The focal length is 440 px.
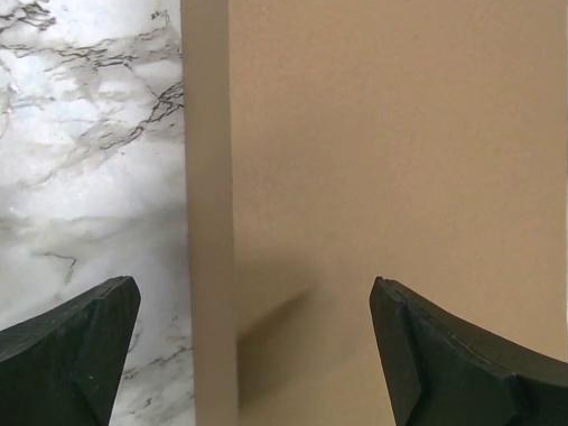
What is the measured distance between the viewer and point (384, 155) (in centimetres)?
18.2

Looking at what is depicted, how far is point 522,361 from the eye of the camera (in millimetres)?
78

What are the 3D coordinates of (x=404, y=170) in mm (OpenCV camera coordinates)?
(51, -18, 187)

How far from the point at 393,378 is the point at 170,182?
0.14 metres

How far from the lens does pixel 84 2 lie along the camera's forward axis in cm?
19.4

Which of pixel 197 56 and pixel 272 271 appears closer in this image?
pixel 272 271

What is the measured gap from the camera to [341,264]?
0.569 ft

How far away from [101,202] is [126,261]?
0.03m

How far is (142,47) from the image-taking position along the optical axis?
205mm

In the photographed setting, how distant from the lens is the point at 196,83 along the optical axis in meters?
0.19

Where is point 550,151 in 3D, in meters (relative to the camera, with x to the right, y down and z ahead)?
(0.134, -0.031, 0.224)

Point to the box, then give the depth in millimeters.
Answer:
(381, 185), 182 millimeters

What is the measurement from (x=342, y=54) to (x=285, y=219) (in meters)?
0.07

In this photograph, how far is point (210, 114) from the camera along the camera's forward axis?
17.5 cm

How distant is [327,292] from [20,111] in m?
0.15

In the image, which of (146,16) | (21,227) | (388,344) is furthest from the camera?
(146,16)

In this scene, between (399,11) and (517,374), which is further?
(399,11)

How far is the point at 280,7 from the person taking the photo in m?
0.16
